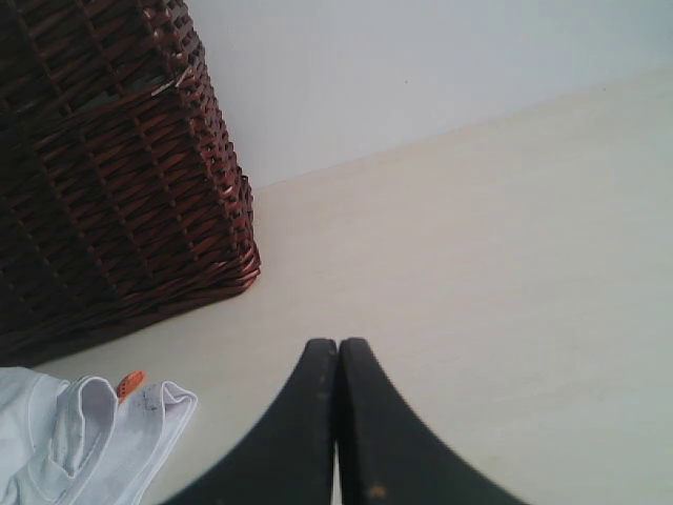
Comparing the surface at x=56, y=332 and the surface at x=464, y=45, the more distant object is the surface at x=464, y=45.
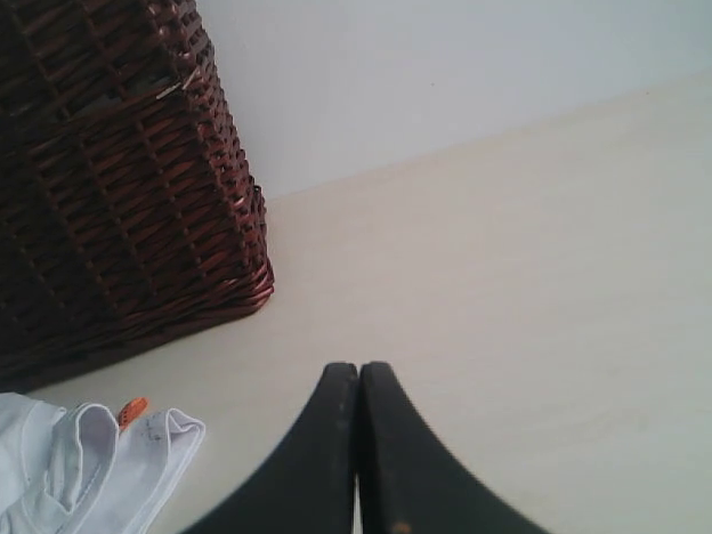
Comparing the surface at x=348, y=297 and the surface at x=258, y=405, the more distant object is the surface at x=348, y=297.
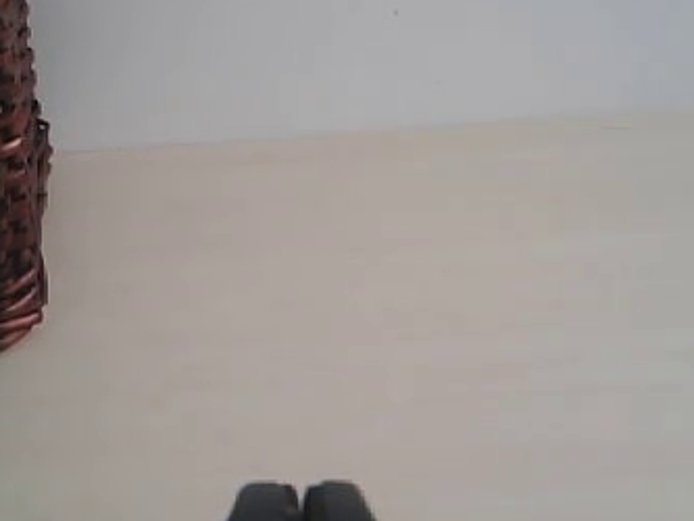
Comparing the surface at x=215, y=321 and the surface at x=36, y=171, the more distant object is the surface at x=36, y=171.
